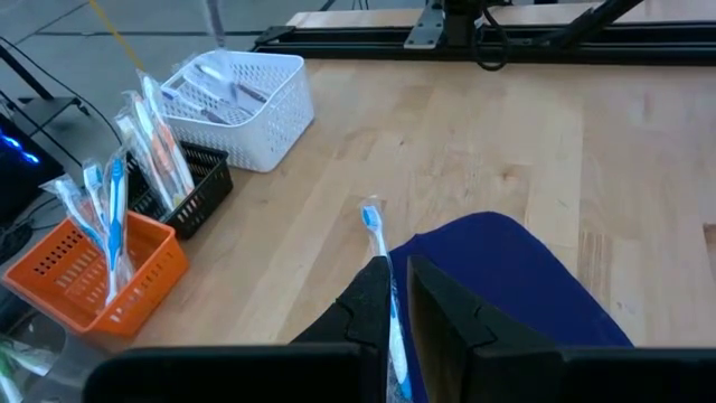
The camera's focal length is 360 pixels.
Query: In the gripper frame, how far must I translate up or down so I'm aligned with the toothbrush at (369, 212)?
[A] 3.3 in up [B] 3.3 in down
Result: B
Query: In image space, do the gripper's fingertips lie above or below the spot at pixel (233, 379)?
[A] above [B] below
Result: A
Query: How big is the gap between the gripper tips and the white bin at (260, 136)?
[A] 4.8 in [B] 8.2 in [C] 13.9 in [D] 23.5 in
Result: C
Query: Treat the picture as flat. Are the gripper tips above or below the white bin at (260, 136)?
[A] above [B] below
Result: B
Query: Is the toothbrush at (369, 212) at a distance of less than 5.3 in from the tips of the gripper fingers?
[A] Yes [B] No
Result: B
